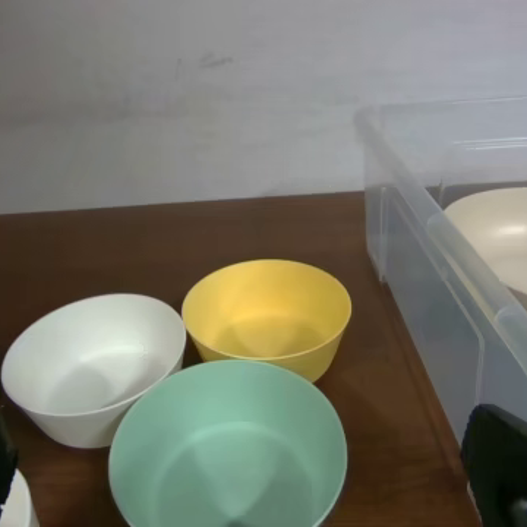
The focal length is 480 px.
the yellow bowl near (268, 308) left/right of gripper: right
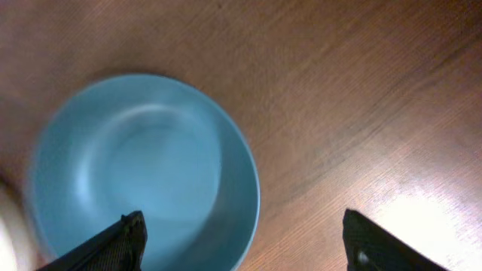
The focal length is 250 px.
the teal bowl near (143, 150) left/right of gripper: left
